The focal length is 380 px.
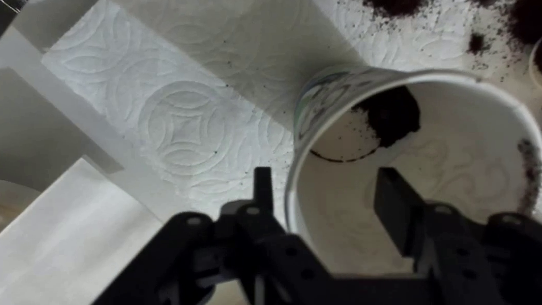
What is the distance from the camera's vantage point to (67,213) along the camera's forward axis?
21.5 cm

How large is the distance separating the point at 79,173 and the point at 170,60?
8.2 centimetres

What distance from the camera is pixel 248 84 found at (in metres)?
0.227

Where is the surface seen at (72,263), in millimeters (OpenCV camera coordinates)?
(-122, 68, 227)

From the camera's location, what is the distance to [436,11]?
21.7 centimetres

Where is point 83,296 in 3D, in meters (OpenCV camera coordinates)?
(-0.120, 0.092, 0.236)

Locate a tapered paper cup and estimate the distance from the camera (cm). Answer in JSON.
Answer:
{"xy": [442, 155], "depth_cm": 17.9}

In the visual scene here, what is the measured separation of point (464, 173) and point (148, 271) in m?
0.135

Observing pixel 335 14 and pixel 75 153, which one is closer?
pixel 335 14

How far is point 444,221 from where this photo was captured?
12.1 cm

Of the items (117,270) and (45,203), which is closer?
(45,203)

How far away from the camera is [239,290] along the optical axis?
0.287m

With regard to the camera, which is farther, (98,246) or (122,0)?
(98,246)

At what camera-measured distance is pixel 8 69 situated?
0.219m

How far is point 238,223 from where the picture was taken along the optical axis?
11.9 centimetres

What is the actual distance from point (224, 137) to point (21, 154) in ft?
0.433

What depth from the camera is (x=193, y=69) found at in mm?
221

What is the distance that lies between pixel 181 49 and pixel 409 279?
0.568 ft
